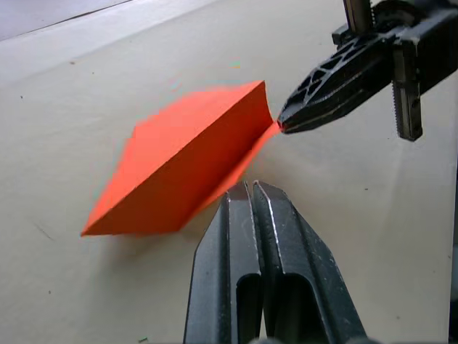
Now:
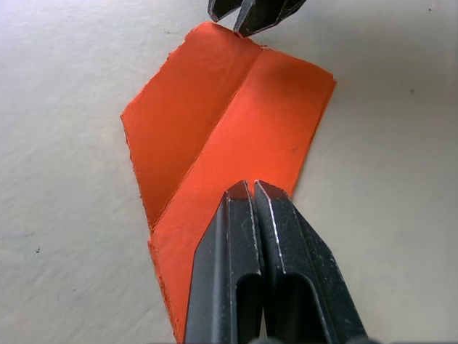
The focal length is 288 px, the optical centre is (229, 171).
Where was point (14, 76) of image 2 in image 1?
[128, 129]
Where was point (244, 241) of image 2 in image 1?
on the gripper
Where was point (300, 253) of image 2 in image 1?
on the gripper
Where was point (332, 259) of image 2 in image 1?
on the gripper
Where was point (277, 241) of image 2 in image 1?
on the gripper
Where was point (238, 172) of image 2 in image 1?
hidden
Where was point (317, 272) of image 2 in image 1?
on the gripper
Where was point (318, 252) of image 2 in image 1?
on the gripper
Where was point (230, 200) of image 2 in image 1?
on the gripper
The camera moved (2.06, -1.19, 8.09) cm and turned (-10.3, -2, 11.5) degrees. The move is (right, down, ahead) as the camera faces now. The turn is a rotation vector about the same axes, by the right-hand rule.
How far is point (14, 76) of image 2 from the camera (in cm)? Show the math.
Match in image 1: (128, 129)
Lens distortion: small
Corrected for the turn = (128, 129) rotated by (10.3, 2, -11.5) degrees = (124, 96)
Parallax in x = 124 - 14 = 110 px
Pixels from centre = 124 - 229 = -105 px
Depth = (focal length * move right - pixels from centre * move ahead) / parallax = (288 * 2.06 - (-105) * 8.09) / 110 = (593.28 - (-849.45)) / 110 = 1442.73 / 110 = 13.1 cm
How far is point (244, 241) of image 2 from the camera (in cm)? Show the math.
Match in image 1: it moves with the camera, so can't triangulate
Depth by eye: about 6.5 cm
